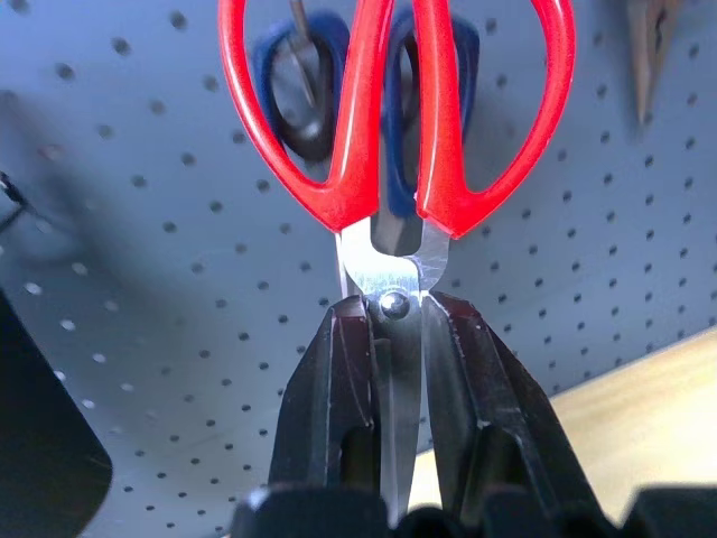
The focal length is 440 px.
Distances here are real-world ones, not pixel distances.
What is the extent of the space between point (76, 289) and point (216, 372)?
8.5cm

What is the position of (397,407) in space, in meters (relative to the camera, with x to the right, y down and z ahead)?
(0.009, 0.032, 0.104)

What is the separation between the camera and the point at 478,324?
0.278ft

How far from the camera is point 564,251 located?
0.820 feet

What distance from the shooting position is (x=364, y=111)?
9.5cm

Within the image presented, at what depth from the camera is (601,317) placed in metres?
0.278

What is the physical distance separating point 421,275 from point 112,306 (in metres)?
0.188

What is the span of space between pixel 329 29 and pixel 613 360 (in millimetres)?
275

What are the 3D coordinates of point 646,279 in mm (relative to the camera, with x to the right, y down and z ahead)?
(178, 5, 270)

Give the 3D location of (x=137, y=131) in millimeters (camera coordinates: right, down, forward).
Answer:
(-94, -59, 186)

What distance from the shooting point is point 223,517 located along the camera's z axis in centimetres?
32.6

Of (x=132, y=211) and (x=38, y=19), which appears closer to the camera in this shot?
(x=38, y=19)

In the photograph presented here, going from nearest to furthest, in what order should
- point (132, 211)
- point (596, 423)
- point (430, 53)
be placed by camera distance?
point (430, 53)
point (132, 211)
point (596, 423)

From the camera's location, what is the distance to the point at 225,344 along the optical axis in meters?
0.246

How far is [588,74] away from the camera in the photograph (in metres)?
0.207

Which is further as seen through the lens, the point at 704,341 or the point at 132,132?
the point at 704,341

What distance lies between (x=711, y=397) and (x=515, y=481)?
11.30 inches

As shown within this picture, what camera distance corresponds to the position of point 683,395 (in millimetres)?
275

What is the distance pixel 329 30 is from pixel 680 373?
0.981ft

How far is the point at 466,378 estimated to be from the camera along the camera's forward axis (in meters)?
0.073

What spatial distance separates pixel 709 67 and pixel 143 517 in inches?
17.20

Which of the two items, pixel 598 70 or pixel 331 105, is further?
pixel 598 70

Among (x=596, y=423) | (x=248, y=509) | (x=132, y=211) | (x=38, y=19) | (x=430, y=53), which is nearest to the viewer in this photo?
(x=248, y=509)
